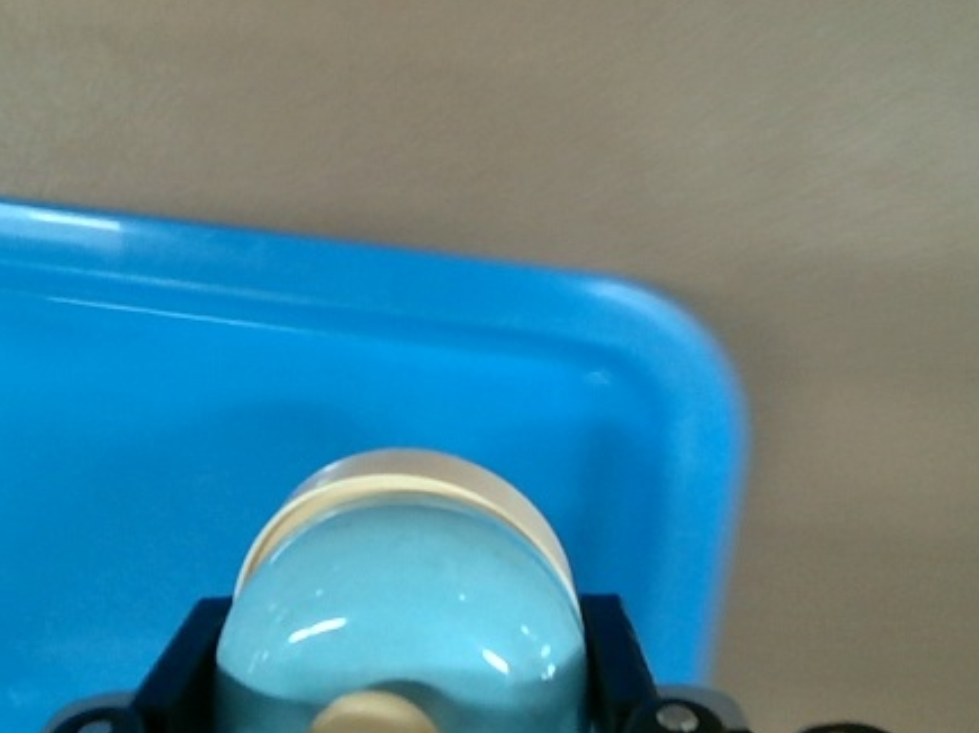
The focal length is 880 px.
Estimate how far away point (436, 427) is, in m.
0.214
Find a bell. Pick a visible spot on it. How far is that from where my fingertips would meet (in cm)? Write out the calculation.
Where the fingertips would meet: pixel (407, 632), depth ≈ 16.4 cm
Bell: pixel (402, 583), depth ≈ 12.2 cm
Forward = object depth - fingertip depth = 12.2 - 16.4 = -4.2 cm
Right of the fingertips ≈ 0.2 cm
Down from the fingertips ≈ -2.2 cm
Total distance = √(forward² + right² + down²) = √((-4.2)² + 0.2² + (-2.2)²) = 4.7 cm
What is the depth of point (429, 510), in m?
0.132
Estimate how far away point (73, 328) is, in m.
0.214
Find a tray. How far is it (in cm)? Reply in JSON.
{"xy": [12, 449], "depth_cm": 21.9}
